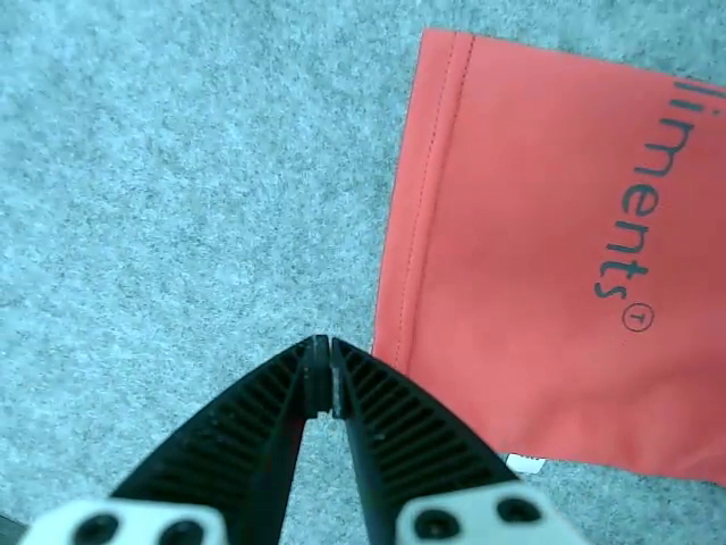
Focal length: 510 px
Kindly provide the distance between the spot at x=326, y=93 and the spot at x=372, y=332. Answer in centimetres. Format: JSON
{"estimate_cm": 9.5}
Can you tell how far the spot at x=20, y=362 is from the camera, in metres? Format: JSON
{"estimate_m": 0.224}
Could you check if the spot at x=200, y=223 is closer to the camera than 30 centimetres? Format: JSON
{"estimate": true}
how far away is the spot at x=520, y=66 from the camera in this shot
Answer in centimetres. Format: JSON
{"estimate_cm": 17.9}
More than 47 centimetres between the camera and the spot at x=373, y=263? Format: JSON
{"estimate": false}
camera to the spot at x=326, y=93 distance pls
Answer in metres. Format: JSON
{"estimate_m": 0.187}
